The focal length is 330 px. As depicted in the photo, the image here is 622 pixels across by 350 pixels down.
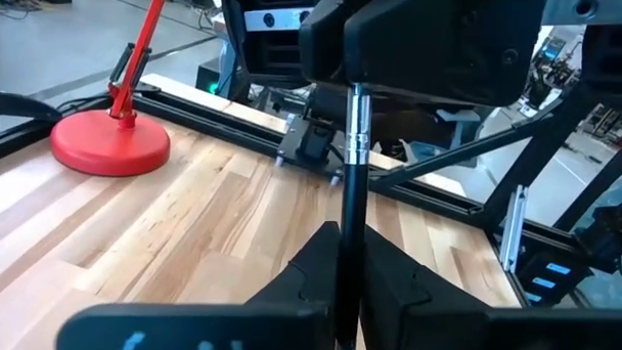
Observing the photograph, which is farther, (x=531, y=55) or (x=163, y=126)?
(x=163, y=126)

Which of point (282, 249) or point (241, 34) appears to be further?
point (282, 249)

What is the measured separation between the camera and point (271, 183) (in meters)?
0.55

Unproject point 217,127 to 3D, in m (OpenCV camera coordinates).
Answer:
(-0.170, -0.086, 0.610)

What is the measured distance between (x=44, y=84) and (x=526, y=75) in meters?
2.87

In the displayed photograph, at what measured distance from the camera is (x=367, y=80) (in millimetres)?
76

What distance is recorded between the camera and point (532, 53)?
102mm

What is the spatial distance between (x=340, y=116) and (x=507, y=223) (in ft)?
1.15

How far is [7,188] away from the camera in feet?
1.24

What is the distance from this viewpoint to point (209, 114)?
64.5 cm

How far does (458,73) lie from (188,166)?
1.560ft

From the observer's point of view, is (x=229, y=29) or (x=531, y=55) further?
(x=229, y=29)

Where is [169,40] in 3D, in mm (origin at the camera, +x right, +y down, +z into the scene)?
(-1527, -1450, 3627)

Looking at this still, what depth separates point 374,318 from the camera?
0.252ft

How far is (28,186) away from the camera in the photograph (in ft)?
1.27

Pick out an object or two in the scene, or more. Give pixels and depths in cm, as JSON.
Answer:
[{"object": "dark stick", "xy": [350, 170], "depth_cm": 8.8}]

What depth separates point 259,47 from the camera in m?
0.17

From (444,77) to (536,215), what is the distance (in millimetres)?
3021
